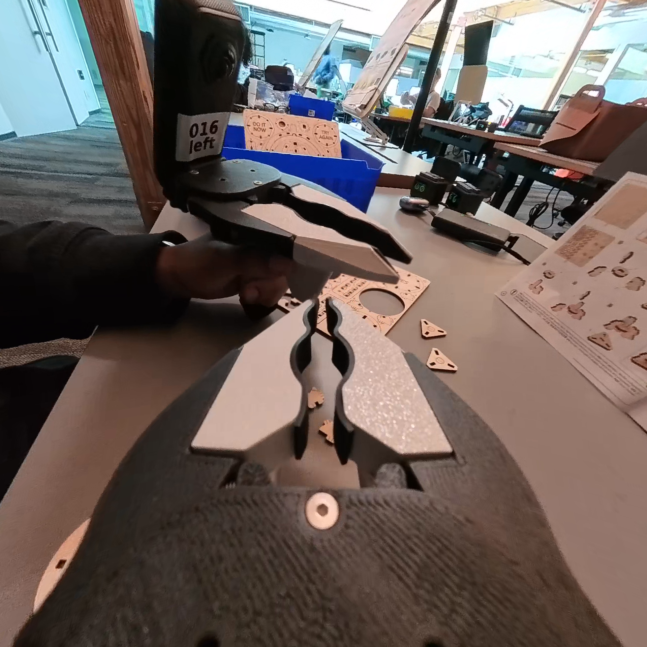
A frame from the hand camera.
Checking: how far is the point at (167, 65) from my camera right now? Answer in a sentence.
From where the picture was taken, the point at (167, 65) is about 0.14 m away.
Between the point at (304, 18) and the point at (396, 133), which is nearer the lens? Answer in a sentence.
Out of the point at (396, 133) and the point at (304, 18), closest to the camera is the point at (396, 133).
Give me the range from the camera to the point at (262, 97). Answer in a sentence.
The camera sees the point at (262, 97) at a depth of 1.59 m.
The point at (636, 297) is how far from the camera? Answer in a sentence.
The range from the camera to the point at (636, 297) is 0.25 m.
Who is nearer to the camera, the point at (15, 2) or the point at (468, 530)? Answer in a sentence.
Of the point at (15, 2) and the point at (468, 530), the shallower in depth is the point at (468, 530).
